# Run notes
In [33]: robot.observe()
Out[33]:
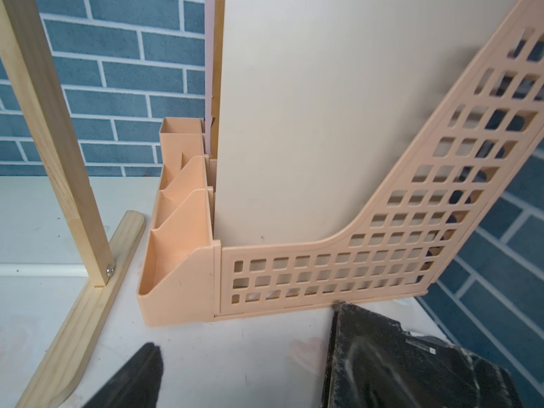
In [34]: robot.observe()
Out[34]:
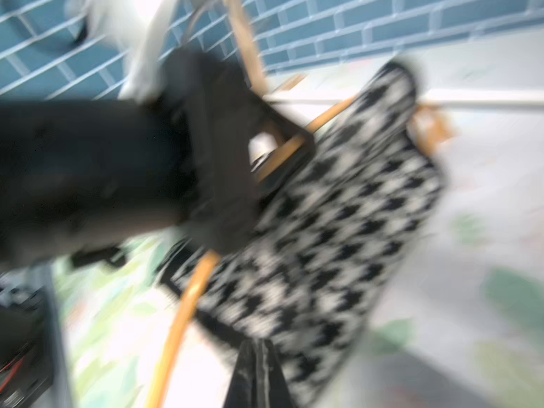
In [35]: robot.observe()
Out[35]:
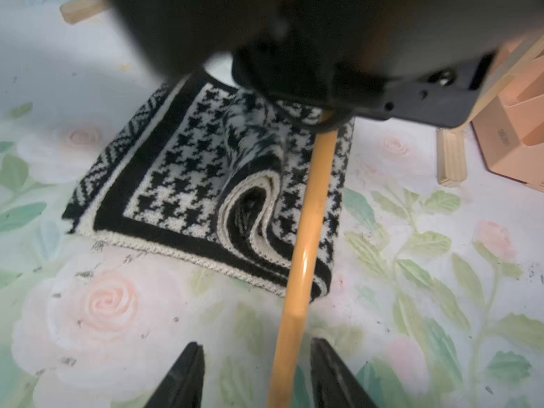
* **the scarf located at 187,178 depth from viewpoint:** 22.3 centimetres
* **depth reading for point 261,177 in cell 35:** 13.4 centimetres
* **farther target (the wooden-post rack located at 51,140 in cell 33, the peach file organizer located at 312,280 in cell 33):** the peach file organizer
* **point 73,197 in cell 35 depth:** 19.7 centimetres
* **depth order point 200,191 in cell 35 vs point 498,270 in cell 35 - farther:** point 498,270 in cell 35
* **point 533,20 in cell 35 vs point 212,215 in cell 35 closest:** point 533,20 in cell 35
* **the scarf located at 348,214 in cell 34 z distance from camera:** 20.9 centimetres
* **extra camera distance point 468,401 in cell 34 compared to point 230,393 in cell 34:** 7.9 centimetres
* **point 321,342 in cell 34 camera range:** 17.2 centimetres
